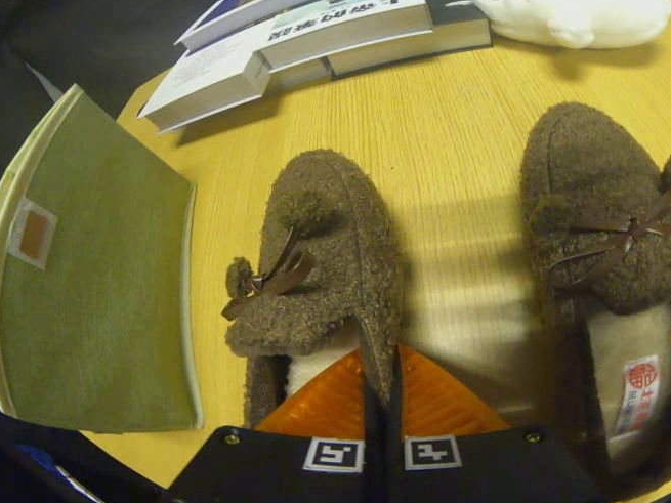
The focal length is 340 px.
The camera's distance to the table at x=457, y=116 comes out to 8.9 inches.
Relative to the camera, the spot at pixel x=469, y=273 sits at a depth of 7.3 inches.
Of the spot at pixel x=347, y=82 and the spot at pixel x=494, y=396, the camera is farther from the spot at pixel x=347, y=82.
